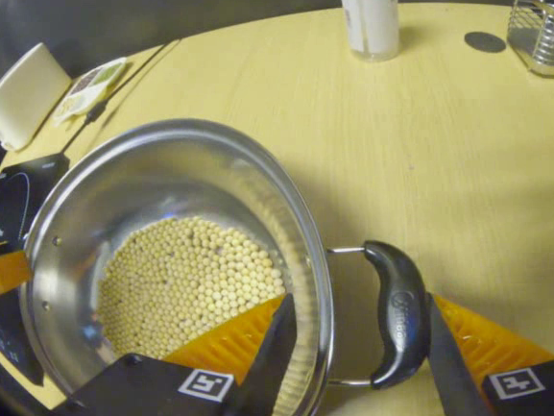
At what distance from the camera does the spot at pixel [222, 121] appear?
About 33.4 cm.
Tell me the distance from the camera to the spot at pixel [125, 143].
About 24.0 cm.
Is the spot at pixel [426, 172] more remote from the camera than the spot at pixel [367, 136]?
No.
